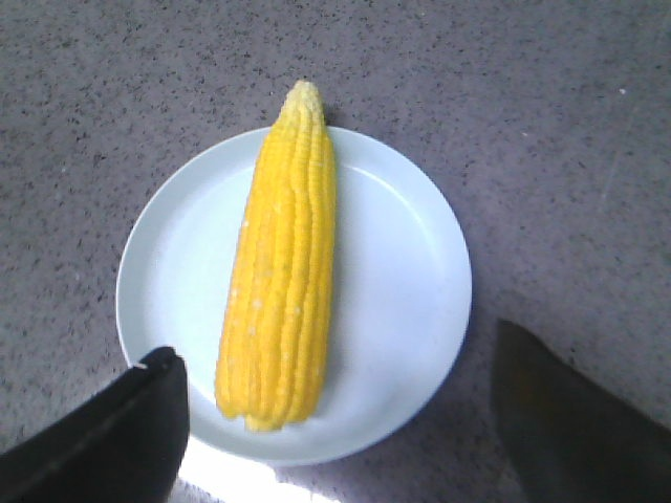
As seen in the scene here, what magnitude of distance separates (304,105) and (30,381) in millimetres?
208

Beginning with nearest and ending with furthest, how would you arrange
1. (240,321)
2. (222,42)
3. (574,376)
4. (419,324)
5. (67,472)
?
(67,472) → (574,376) → (240,321) → (419,324) → (222,42)

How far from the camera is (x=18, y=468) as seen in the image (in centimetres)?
7.0

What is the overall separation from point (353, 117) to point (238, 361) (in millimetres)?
167

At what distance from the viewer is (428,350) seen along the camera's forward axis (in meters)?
0.261

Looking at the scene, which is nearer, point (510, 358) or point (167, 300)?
point (510, 358)

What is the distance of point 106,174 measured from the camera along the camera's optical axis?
1.036 ft

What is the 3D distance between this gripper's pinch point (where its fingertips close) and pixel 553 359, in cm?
4.4

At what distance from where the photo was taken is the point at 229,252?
0.292m

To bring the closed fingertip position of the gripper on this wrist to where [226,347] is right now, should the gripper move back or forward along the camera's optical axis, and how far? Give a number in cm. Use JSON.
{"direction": "forward", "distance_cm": 12.0}

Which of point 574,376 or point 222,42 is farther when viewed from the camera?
point 222,42

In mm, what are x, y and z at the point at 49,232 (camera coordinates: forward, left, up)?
(305, 166, 4)

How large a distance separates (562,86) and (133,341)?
28.9cm

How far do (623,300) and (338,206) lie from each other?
0.528 ft

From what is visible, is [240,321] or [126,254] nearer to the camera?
[240,321]

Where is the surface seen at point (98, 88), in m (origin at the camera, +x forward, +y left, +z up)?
(0.336, 0.151, 0.097)

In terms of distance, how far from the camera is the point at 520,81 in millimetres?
322

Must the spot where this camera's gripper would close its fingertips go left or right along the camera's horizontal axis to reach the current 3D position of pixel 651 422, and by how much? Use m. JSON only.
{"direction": "right", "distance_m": 0.046}

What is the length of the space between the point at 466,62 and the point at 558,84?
5.8cm

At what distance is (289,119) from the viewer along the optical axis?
270 millimetres

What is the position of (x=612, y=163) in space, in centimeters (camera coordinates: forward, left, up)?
(30.2, -16.3, 4.4)

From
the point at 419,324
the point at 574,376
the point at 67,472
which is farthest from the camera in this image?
the point at 419,324

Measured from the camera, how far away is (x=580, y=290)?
279mm

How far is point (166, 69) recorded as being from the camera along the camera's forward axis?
33.8 cm

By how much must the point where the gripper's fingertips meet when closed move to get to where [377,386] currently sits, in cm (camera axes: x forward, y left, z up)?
(14.7, -2.0, -4.3)

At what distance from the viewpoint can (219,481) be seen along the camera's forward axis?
0.258 m
